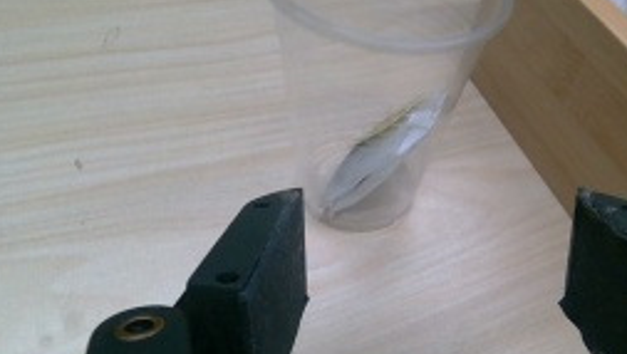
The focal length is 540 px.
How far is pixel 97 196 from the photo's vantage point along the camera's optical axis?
21.8 centimetres

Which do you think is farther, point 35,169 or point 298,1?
point 35,169

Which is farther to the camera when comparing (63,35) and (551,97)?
(63,35)

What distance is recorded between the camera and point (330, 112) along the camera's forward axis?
0.159m

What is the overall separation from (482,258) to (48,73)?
208 mm

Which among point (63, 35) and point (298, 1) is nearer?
point (298, 1)

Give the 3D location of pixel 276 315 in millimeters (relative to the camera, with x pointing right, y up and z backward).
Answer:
(-5, -21, -84)

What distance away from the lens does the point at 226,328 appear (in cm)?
7.3

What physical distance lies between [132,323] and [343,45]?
0.087 metres

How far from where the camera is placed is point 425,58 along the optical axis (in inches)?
5.32

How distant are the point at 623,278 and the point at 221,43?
239mm

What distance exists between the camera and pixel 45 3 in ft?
0.974

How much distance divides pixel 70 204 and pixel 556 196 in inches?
7.66

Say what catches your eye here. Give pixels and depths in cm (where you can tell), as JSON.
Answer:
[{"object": "clear plastic cup", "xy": [385, 68]}, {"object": "tea bag", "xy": [377, 162], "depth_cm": 17.2}]

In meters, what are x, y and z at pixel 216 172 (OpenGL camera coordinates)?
(-0.038, 0.002, -0.227)

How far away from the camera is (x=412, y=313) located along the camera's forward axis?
18.6 cm

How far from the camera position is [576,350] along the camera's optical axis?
0.177m

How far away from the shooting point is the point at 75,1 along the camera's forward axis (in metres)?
0.299
